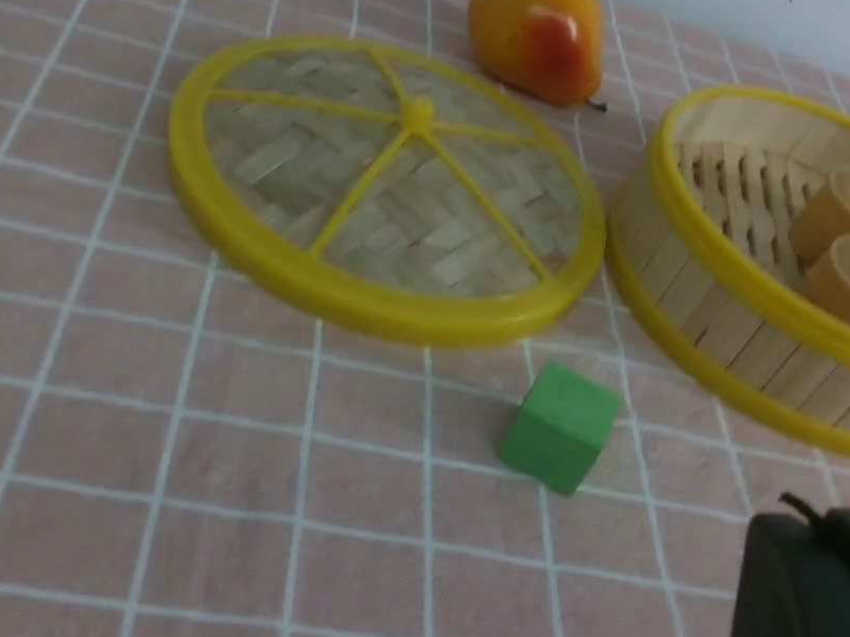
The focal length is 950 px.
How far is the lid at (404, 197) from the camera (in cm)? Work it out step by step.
Physical size: about 21.7 cm
Opposite edges: (172, 116), (598, 266)
Apparent size = sqrt((598 - 172)^2 + (266 - 116)^2) = 452 px
Depth = focal length * physical size / apparent size = 950 * 21.7 / 452 = 45.6 cm
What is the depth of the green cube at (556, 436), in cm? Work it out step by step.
Physical size: about 4.5 cm
Opposite edges: (535, 476), (588, 378)
Apparent size = sqrt((588 - 535)^2 + (476 - 378)^2) = 111 px
Depth = focal length * physical size / apparent size = 950 * 4.5 / 111 = 38.5 cm
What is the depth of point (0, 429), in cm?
32.8
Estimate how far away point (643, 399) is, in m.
0.440
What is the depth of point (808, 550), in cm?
10.3
